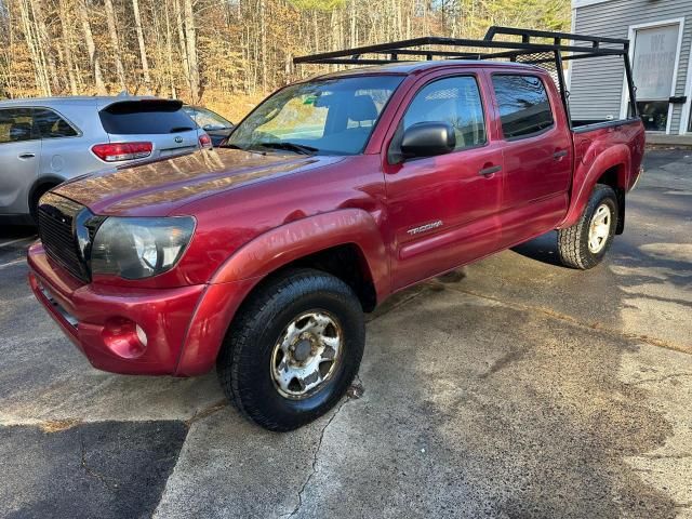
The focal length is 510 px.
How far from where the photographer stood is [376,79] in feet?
10.7

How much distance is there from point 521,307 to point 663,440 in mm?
1695

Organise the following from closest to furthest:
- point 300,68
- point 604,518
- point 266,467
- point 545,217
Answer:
point 604,518 → point 266,467 → point 545,217 → point 300,68

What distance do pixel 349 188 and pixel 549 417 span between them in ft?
5.25

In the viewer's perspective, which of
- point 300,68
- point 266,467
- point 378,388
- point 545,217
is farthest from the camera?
point 300,68

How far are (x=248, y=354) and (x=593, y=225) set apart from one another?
12.3 ft

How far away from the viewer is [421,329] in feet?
12.5

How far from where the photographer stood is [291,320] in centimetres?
251

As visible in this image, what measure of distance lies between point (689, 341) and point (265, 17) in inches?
1432

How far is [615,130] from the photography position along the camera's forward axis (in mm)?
4727

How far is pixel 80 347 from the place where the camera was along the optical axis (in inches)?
96.1

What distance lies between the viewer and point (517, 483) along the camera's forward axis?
2.25m

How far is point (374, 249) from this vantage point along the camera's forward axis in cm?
282

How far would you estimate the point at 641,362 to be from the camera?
3.21 meters

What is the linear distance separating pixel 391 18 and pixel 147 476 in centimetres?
4583

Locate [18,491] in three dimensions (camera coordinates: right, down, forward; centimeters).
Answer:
(-147, 104, 231)

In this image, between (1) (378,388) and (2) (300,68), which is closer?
(1) (378,388)

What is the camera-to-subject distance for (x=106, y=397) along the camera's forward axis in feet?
10.0

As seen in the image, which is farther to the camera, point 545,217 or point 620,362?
point 545,217

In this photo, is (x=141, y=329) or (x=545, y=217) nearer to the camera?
(x=141, y=329)

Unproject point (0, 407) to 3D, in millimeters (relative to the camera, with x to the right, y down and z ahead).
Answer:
(-2004, 856, 2979)

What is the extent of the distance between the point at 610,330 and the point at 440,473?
2022mm

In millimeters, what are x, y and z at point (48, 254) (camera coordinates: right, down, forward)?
(-1690, -28, 2914)
